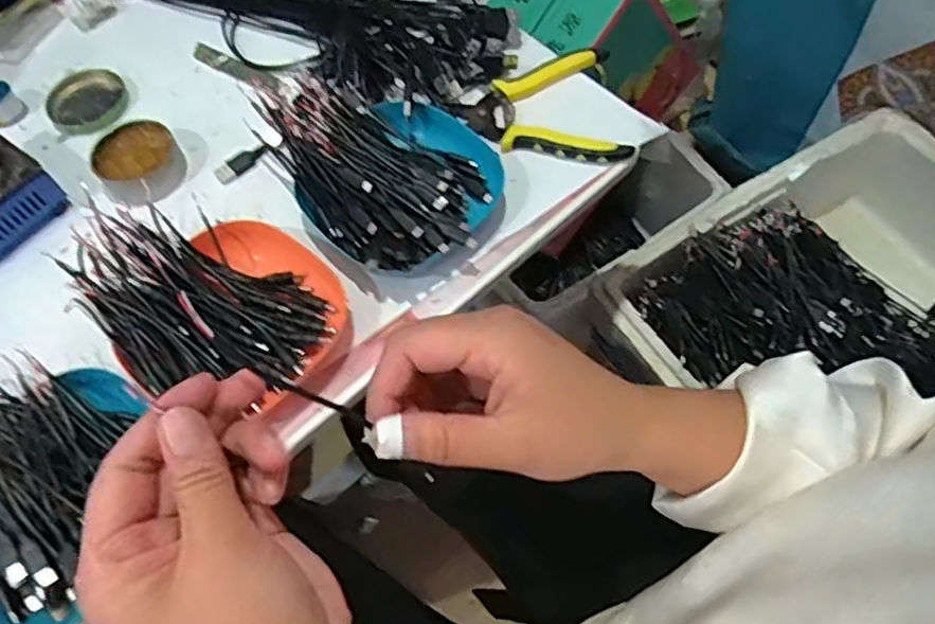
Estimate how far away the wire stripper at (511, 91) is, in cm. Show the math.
Edge pixels: (451, 108), (636, 152)
Actual size ~ 15.5 cm
Apparent size = sqrt((636 - 451)**2 + (152 - 108)**2) = 190 px
Focal length ~ 670 px
Depth = focal length * actual size / apparent size = 670 * 15.5 / 190 = 54.7 cm
